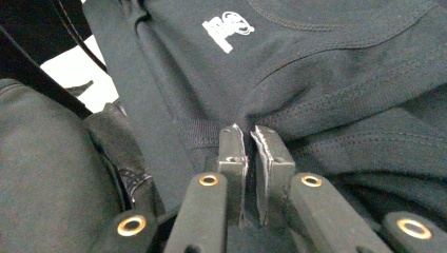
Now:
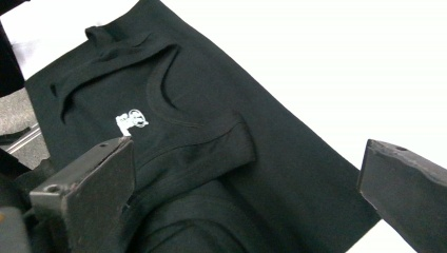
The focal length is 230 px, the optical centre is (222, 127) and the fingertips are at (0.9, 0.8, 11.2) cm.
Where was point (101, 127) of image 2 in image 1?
[187, 40]
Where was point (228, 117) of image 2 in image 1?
[406, 2]
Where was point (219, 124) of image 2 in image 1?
[391, 15]
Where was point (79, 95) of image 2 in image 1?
[152, 1]
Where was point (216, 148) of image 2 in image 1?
[390, 55]
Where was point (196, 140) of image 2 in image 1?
[355, 42]
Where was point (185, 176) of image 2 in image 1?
[343, 99]
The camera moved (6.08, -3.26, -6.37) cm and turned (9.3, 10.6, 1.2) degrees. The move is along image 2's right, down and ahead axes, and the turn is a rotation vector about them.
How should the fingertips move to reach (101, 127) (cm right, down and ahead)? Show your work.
Match in image 1: (187, 40)
Lens distortion: small
Without the rotation = (187, 40) rotated by (-9.3, -10.6, -1.2) degrees = (143, 79)
Parallax in y = 79 - 127 = -48 px
Pixels from centre = 79 - 127 = -48 px
Depth = (focal length × move down - pixels from centre × move ahead) / parallax = (230 × (-3.26) - (-48) × (-6.37)) / (-48) = (-749.8 - 305.76) / (-48) = -1055.56 / (-48) = 22.0 cm
Right of the camera = (x - centre x) × depth / focal length = (101 - 222) × 22.0 / 230 = -11.6 cm
Down from the camera = (y - centre y) × depth / focal length = (127 - 127) × 22.0 / 230 = 0.0 cm
Offset = (right, down, depth) - fingertips = (-11.6, 0.0, 22.0) - (0.9, 0.8, 11.2) = (-12.5, -0.8, 10.8) cm
Between the fingers? no
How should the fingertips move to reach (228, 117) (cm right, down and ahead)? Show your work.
Match in image 1: (406, 2)
Lens distortion: small
Without the rotation = (406, 2) rotated by (-9.3, -10.6, -1.2) degrees = (334, 55)
Parallax in x = 334 - 228 = 106 px
Pixels from centre = 334 - 222 = 112 px
Depth = (focal length × move right - pixels from centre × move ahead) / parallax = (230 × 6.08 - 112 × (-6.37)) / 106 = (1398.4 - (-713.44)) / 106 = 2111.84 / 106 = 19.9 cm
Right of the camera = (x - centre x) × depth / focal length = (228 - 222) × 19.9 / 230 = 0.5 cm
Down from the camera = (y - centre y) × depth / focal length = (117 - 127) × 19.9 / 230 = -0.9 cm
Offset = (right, down, depth) - fingertips = (0.5, -0.9, 19.9) - (0.9, 0.8, 11.2) = (-0.4, -1.7, 8.7) cm
Between the fingers? no
